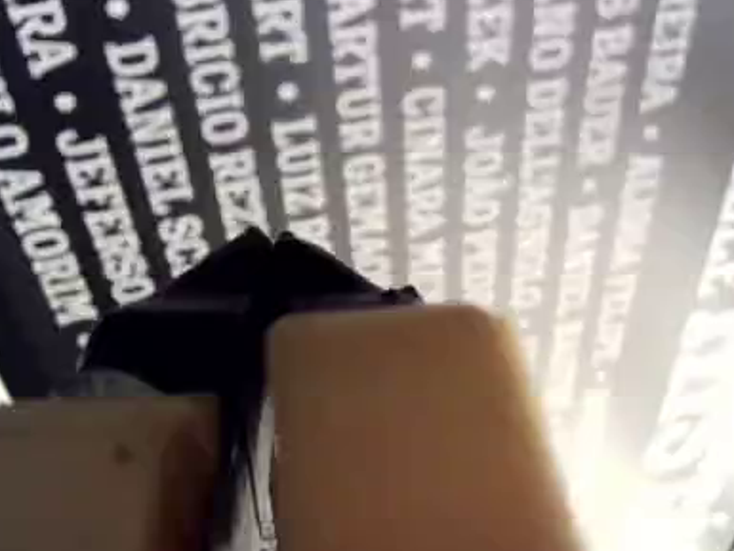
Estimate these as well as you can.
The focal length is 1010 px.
point x=660, y=172-point x=69, y=75 closer to camera: Point x=69, y=75
farther of point x=632, y=351 and point x=519, y=231: Point x=632, y=351
distant one of point x=214, y=12, point x=725, y=69: Point x=725, y=69
point x=164, y=140 z distance from camera: 25.1 inches
